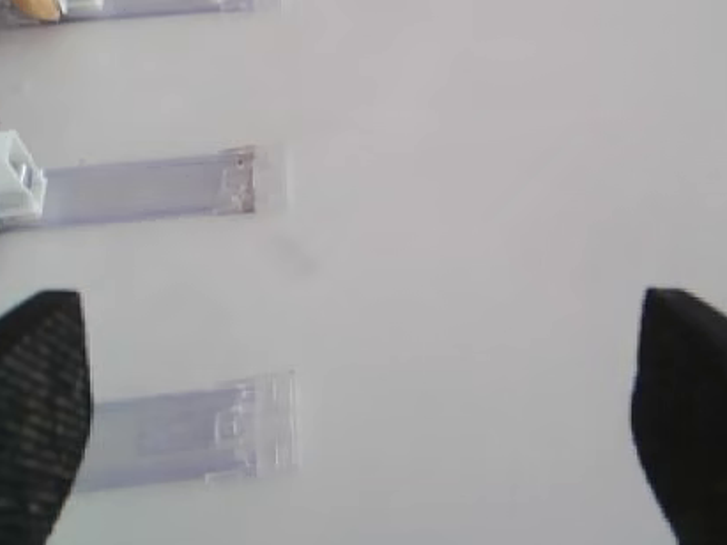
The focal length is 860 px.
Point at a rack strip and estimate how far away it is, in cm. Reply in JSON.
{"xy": [191, 430], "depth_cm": 34.1}
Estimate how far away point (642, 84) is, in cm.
45.6
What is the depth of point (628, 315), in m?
0.369
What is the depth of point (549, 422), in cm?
34.0
